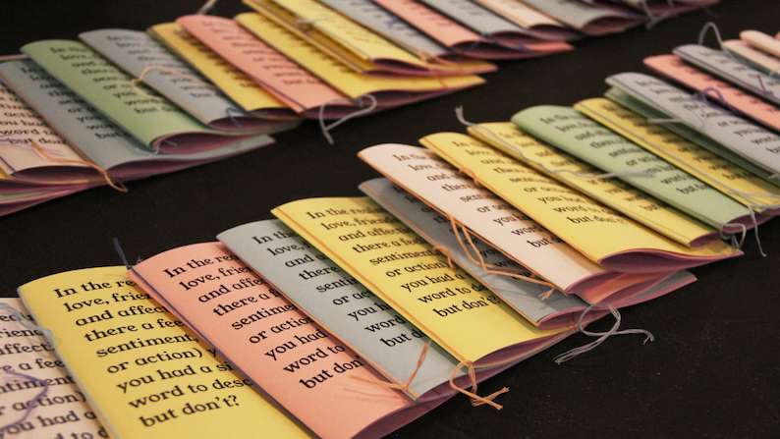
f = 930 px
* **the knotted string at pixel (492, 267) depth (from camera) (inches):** 16
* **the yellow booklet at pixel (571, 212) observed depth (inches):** 16
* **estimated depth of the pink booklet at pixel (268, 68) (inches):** 21
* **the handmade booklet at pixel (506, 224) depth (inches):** 16
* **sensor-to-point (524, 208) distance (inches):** 16
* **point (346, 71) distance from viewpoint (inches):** 21
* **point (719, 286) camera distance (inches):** 17
